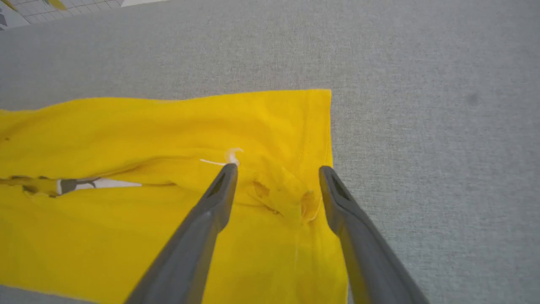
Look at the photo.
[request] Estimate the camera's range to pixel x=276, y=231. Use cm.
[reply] 12.7 cm.
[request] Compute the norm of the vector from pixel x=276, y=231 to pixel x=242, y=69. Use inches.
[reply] 5.6 in.
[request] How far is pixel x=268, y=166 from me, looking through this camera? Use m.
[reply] 0.136 m.
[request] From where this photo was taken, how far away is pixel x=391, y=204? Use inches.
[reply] 5.1 in.
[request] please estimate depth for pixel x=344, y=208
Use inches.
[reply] 3.1 in.
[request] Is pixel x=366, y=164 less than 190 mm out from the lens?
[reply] Yes.
